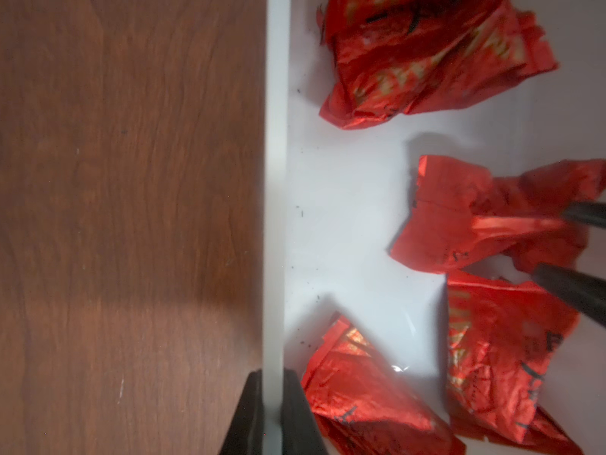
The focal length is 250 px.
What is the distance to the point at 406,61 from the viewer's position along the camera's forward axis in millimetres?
120

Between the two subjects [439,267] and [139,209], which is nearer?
[139,209]

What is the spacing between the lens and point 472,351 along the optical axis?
14.8cm

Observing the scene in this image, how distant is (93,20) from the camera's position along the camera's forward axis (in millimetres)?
108

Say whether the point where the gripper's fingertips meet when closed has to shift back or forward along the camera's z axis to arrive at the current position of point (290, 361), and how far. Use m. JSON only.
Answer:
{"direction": "forward", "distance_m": 0.046}

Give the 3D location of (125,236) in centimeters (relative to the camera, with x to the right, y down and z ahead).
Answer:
(-9.0, 0.4, 11.8)

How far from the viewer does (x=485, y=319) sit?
0.150m

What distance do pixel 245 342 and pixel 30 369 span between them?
110mm

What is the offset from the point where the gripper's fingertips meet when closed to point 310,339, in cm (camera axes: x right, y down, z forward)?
(1.4, 0.7, 4.9)

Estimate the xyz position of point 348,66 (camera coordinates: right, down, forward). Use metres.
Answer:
(0.019, -0.068, 0.118)

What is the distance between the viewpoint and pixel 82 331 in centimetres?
11.7

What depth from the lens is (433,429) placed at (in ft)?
0.467

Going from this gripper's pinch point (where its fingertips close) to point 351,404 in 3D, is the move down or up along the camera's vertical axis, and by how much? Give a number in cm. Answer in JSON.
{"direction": "down", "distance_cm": 3.2}

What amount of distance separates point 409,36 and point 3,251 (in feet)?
0.704

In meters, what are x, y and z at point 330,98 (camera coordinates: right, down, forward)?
(0.013, -0.059, 0.126)

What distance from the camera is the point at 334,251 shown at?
0.143 metres

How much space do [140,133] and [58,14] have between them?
0.193ft

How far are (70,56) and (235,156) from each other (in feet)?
0.282

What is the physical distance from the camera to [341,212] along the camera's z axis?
0.463 feet

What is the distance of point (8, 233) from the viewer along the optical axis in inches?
4.19

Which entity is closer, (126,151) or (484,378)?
(126,151)

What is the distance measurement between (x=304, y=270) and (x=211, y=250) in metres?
0.051

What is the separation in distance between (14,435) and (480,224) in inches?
10.23

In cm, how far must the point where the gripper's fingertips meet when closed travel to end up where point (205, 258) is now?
6.4
